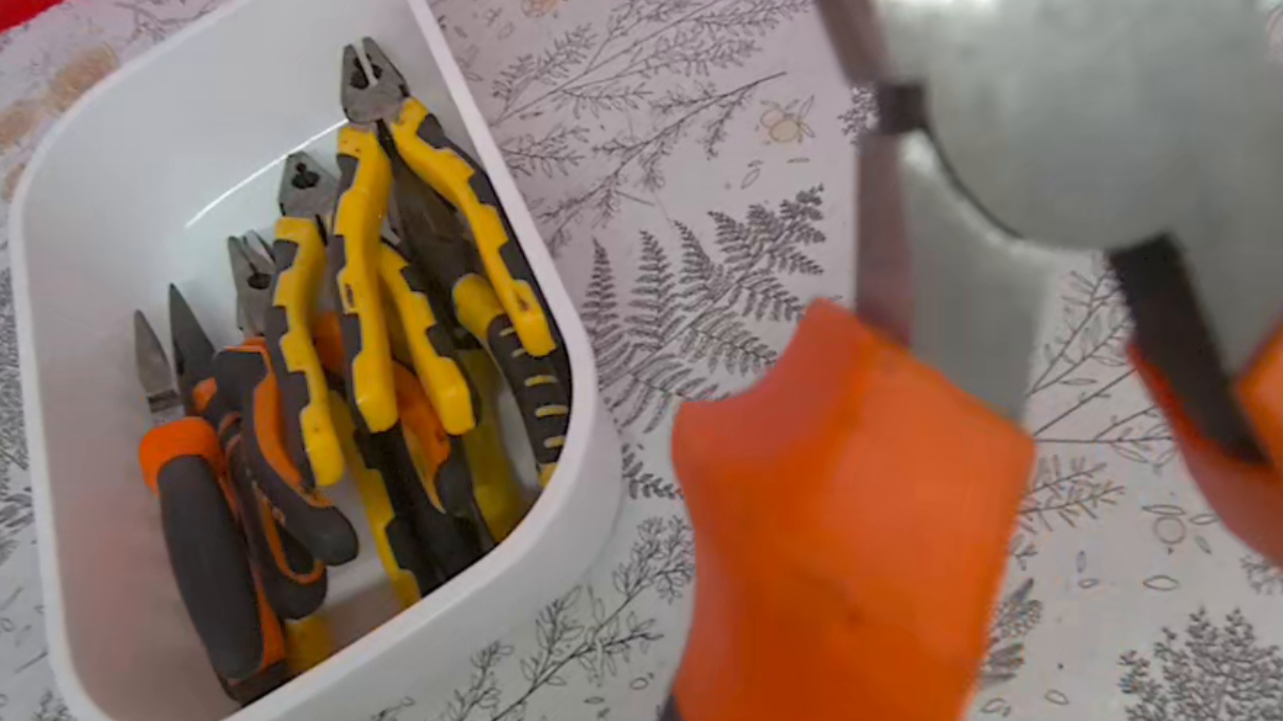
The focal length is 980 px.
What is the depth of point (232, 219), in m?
0.39
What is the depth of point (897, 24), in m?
0.06
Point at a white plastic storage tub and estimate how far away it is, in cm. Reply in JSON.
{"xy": [152, 172], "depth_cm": 36.9}
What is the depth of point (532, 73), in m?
0.39
